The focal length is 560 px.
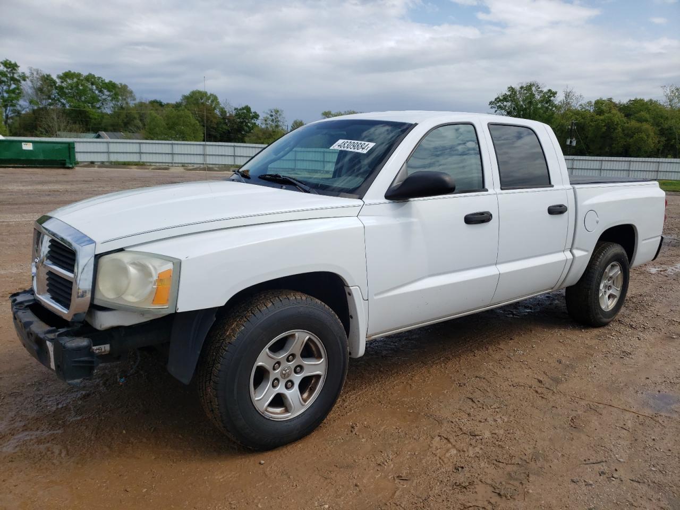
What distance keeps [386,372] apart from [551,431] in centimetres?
127

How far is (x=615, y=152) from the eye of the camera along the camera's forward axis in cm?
5569

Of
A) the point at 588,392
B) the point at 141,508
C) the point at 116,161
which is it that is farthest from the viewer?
the point at 116,161

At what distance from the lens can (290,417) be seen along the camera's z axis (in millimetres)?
3131

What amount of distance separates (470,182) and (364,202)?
104 centimetres

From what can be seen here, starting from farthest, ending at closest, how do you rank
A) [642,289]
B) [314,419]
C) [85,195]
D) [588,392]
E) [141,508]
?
[85,195] > [642,289] > [588,392] > [314,419] > [141,508]

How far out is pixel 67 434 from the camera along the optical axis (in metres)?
3.25

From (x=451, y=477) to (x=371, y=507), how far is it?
1.68 ft

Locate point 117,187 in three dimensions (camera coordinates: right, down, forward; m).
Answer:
(-7.29, -2.20, 18.45)

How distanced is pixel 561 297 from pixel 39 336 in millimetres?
5742

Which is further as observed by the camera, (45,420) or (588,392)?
(588,392)

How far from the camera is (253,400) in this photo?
9.73 ft

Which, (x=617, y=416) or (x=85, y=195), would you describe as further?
(x=85, y=195)

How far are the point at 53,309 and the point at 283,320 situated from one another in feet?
3.84

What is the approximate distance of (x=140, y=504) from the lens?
2643mm

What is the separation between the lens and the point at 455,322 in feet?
18.1

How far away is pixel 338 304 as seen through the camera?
3.57 m

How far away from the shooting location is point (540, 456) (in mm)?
3152

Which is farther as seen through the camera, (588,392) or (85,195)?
(85,195)

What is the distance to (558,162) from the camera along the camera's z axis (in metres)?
4.80

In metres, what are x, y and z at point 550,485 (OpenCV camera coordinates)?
(1.08, 1.18, 2.89)

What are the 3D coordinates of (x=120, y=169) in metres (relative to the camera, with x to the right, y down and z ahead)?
(-12.87, -4.99, 32.97)

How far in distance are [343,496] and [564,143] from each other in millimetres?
62542
